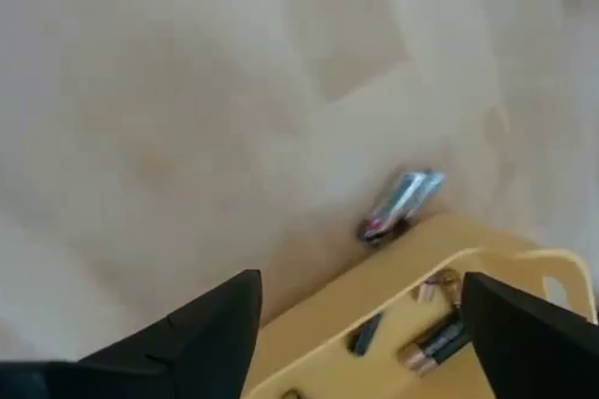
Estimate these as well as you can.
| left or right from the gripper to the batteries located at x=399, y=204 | right |
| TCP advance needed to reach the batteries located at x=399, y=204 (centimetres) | 10.4 |
